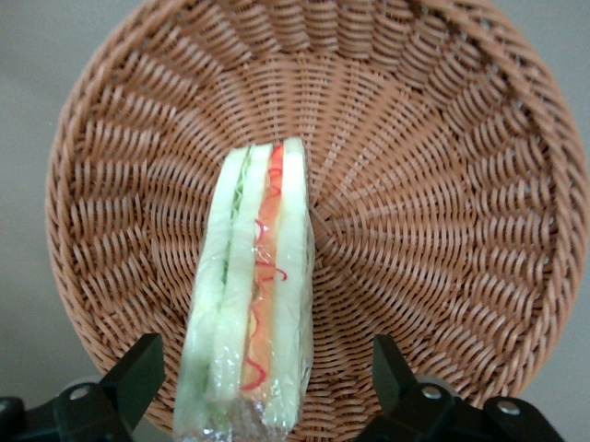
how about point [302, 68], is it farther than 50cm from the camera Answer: No.
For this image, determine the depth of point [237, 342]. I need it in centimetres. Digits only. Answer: 14.5
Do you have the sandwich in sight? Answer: Yes.
